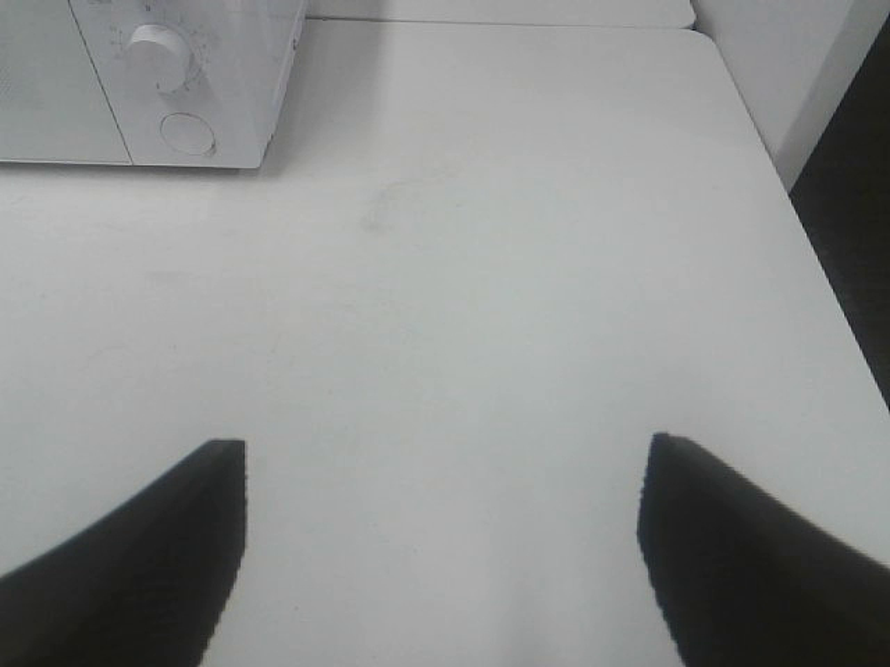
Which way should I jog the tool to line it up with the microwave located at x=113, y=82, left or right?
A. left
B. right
A
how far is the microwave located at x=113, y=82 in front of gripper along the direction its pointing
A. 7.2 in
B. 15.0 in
B
